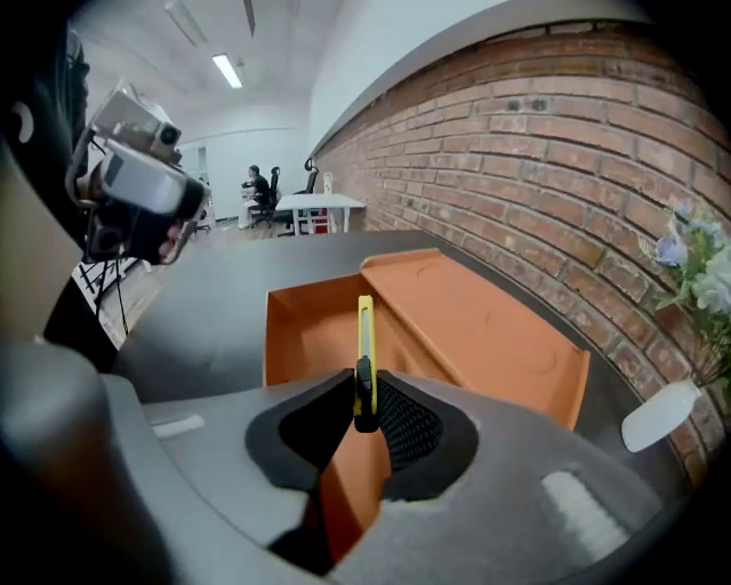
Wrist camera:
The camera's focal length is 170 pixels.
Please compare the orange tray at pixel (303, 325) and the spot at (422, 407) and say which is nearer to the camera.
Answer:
spot at (422, 407)
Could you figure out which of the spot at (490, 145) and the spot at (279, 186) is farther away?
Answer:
spot at (279, 186)
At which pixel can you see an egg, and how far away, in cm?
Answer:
not visible
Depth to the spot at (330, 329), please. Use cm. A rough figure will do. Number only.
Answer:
21
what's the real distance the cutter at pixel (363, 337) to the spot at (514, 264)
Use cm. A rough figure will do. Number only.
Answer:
45
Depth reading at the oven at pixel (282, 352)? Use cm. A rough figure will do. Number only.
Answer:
oven not found
